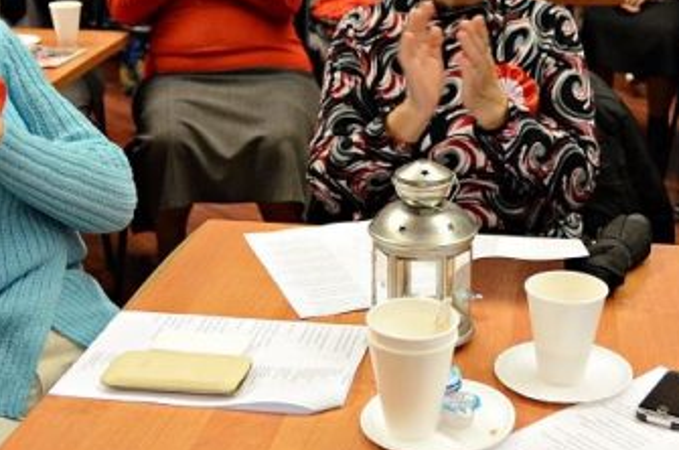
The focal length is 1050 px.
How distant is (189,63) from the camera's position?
3177 millimetres

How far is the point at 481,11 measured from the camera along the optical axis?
194 cm

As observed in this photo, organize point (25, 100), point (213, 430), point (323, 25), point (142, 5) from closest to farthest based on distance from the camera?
1. point (213, 430)
2. point (25, 100)
3. point (142, 5)
4. point (323, 25)

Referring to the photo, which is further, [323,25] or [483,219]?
[323,25]

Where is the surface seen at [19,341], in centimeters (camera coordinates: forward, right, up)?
(153, -44, -16)

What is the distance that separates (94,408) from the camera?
119 cm

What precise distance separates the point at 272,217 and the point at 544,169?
61.1 inches

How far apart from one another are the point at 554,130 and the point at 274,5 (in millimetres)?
1510

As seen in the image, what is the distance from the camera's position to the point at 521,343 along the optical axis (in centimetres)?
127

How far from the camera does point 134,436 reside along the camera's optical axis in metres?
1.14

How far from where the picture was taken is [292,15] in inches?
128

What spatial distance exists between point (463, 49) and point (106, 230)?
0.63 metres

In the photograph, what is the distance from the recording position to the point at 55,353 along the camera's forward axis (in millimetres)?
1600

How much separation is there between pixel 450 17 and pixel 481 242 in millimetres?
608

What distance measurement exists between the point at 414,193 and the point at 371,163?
0.67 m

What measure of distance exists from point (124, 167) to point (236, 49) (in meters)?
1.55

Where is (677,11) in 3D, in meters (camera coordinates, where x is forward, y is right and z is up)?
(4.25, 1.42, 0.90)

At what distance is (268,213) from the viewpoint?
3.25m

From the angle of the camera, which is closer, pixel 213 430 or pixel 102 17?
pixel 213 430

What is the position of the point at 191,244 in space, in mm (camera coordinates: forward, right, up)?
(1613, -218, -26)

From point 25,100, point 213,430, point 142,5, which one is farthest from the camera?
point 142,5

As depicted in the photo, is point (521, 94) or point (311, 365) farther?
point (521, 94)

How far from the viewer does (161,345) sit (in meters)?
1.30
